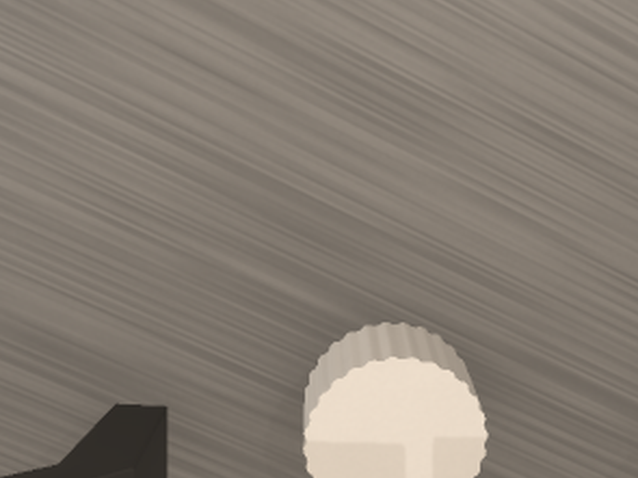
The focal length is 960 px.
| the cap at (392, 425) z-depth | 14.2 cm |
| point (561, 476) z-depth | 16.0 cm |
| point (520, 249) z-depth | 14.8 cm |
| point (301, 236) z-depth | 14.7 cm |
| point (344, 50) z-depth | 13.9 cm |
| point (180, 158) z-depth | 14.4 cm |
